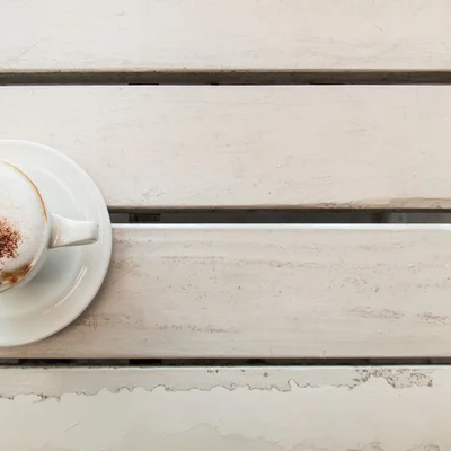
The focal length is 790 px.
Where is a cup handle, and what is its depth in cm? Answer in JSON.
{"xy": [72, 232], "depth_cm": 48.9}
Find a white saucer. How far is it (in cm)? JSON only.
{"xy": [56, 273], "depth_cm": 53.2}
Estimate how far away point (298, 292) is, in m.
0.561
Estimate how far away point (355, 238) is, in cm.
56.5
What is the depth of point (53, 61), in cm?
57.6
